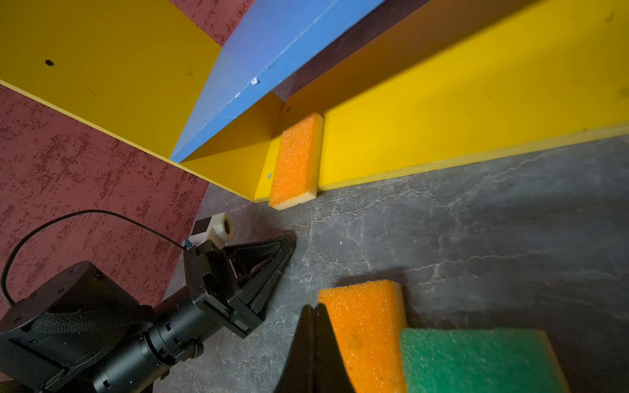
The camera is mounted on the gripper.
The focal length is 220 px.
Question: Considering only the orange sponge @ (x=295, y=175) and the green sponge @ (x=503, y=361), is the orange sponge @ (x=295, y=175) in the background or the foreground?
Answer: the background

Question: Shove the green sponge @ (x=503, y=361) toward the orange sponge @ (x=295, y=175): does it go left or right in this picture?
Answer: left

Question: Does the green sponge @ (x=503, y=361) come before or after the image centre in a left-to-right scan?
Answer: after

Question: When a scanner sweeps this picture from top to bottom, does it reach the green sponge @ (x=503, y=361) later than the orange sponge @ (x=295, y=175)?
Answer: yes

Question: A graduated filter darkens the photo progressively toward its bottom edge. Which of the green sponge @ (x=503, y=361) or the orange sponge @ (x=295, y=175) gets darkened more?
Answer: the green sponge

